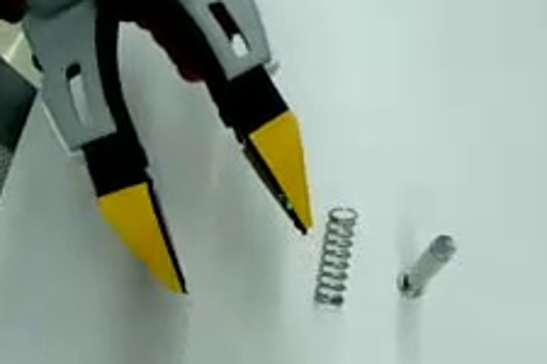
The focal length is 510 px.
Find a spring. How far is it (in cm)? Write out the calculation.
Pixel: (346, 219)
Opposite edges: (327, 303), (343, 210)
Apparent span = √((343 - 327)² + (303 - 210)²) = 94 px
Physical span ≈ 5.2 cm
Depth = focal length × physical span / apparent span = 510 × 5.2 / 94 = 28.2 cm
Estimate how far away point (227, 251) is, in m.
0.271
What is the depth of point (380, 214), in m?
0.293
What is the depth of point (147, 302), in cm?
25.3
